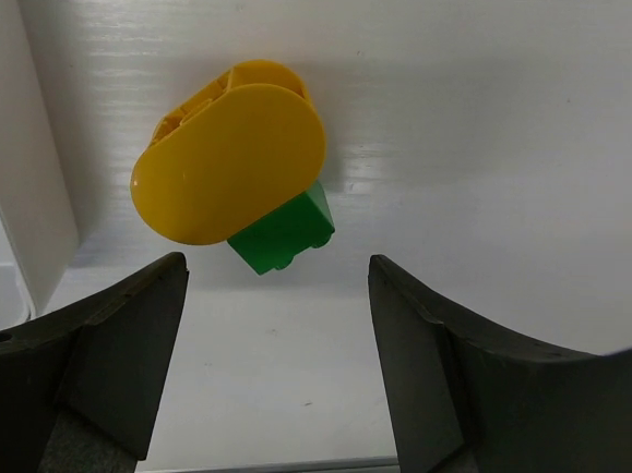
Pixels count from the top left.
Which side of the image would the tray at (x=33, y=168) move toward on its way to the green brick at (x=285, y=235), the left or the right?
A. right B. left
A
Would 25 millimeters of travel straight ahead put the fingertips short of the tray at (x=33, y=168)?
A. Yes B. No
B
